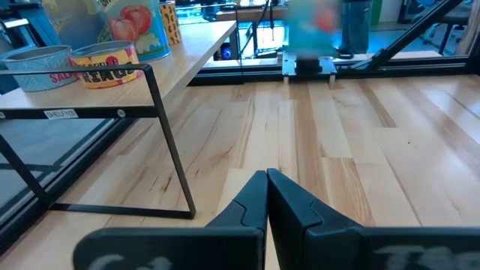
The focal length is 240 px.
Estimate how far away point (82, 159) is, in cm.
37.2
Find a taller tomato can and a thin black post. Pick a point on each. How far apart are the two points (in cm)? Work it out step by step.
Taller tomato can: pixel (133, 17), depth ~ 28.4 cm
Thin black post: pixel (154, 89), depth ~ 19.6 cm
Offset in the image plane ~ 11.7 cm
Depth offset = 28.4 - 19.6 = 8.8 cm
Total distance = sqrt(offset in the image plane**2 + depth offset**2) = sqrt(11.7**2 + 8.8**2) = 14.6 cm
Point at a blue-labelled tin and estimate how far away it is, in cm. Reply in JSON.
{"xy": [49, 57], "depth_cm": 26.3}
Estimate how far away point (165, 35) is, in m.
0.323
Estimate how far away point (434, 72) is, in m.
0.541
